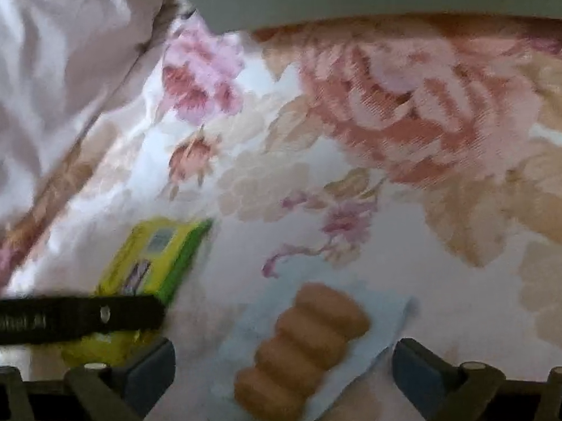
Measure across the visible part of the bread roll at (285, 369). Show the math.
Actual span ~ 1.6 cm
Edge pixels: (277, 381), (301, 350)
Span in the image = sqrt((301 - 277)**2 + (381 - 350)**2) = 39 px
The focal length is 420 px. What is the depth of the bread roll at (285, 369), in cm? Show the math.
Depth = focal length * actual span / span in the image = 420 * 1.6 / 39 = 17.2 cm
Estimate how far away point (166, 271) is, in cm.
21.8
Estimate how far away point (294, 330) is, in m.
0.173
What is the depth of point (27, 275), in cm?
27.8
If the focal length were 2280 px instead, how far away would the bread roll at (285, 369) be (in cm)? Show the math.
Depth = focal length * actual span / span in the image = 2280 * 1.6 / 39 = 93.5 cm
